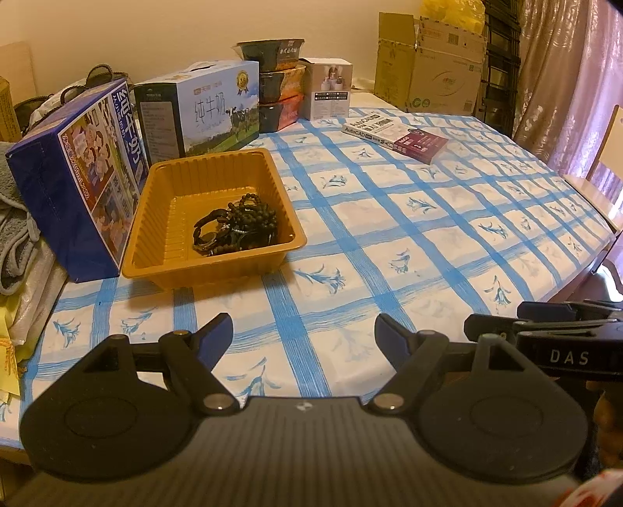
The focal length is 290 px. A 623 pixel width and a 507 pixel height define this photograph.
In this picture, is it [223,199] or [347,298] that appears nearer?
[347,298]

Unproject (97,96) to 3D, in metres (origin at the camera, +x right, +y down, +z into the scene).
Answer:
(-0.292, -0.213, 0.293)

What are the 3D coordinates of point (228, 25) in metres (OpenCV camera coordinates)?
(-0.329, -0.971, 0.969)

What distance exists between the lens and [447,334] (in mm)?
296

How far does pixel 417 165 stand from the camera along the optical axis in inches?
24.29

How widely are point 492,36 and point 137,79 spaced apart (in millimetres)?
2001

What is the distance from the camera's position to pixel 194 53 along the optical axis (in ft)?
3.313

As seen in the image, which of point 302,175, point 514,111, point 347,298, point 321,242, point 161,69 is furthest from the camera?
point 514,111

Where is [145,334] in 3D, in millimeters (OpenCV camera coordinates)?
(-177, 99, 279)

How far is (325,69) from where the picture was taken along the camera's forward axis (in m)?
0.704

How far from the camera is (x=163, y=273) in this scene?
0.964 feet

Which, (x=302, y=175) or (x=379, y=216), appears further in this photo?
(x=302, y=175)

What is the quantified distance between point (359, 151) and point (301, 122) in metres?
0.239

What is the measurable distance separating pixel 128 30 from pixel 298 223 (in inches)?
49.62

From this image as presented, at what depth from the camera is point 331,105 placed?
30.87 inches

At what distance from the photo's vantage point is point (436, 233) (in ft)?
1.417

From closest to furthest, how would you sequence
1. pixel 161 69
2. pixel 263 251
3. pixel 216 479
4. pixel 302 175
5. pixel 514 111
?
pixel 216 479 < pixel 263 251 < pixel 302 175 < pixel 161 69 < pixel 514 111

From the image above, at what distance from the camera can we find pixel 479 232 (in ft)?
1.448

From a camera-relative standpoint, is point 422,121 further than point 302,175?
Yes

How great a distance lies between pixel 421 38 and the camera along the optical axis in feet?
2.514

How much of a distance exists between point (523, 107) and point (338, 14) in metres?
1.432

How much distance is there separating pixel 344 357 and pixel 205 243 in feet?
0.776

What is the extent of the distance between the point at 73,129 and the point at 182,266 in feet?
0.701
